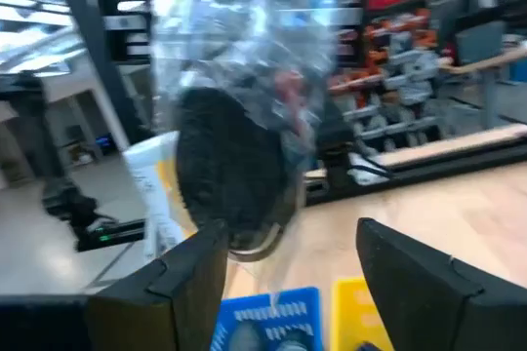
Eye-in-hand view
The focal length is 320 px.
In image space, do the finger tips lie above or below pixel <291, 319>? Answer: Above.
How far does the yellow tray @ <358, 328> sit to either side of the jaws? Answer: 8.3 centimeters right.
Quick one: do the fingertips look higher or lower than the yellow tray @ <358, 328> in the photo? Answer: Higher.
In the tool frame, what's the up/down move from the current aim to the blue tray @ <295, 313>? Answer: 18.4 centimeters down.
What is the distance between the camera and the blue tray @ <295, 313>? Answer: Approx. 31.8 centimeters.
